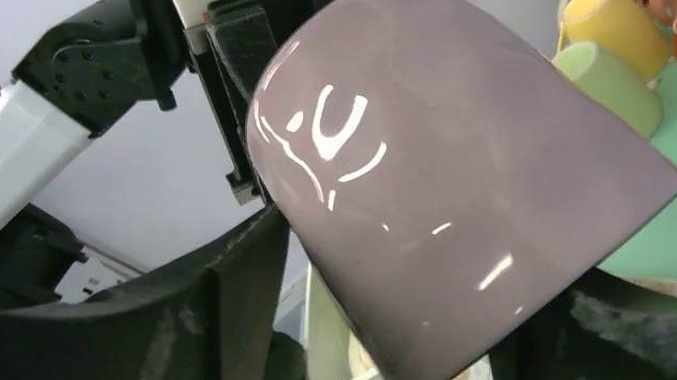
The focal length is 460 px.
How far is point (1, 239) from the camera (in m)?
0.378
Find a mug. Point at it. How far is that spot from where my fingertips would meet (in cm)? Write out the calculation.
Where the fingertips would meet: at (376, 210), depth: about 14.9 cm
Mug: at (597, 70), depth: about 41.8 cm
Ahead = object depth - fingertip depth = 41.8 - 14.9 = 26.9 cm
Right of the fingertips: about 20.1 cm
Down from the fingertips: about -9.6 cm
Distance = sqrt(ahead^2 + right^2 + down^2) = sqrt(26.9^2 + 20.1^2 + (-9.6)^2) = 34.9 cm
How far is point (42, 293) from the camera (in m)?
0.382
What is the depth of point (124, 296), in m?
0.074
